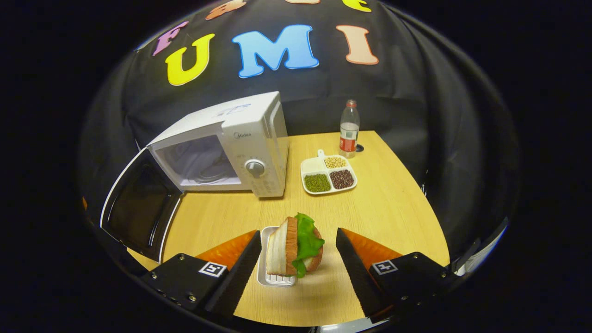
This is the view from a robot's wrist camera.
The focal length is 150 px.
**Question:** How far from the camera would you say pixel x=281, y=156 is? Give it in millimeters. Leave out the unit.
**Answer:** 404

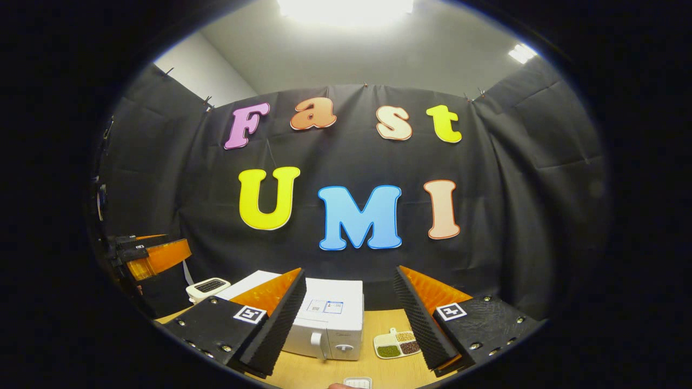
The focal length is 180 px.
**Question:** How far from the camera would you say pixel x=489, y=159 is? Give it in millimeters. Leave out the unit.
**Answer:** 672

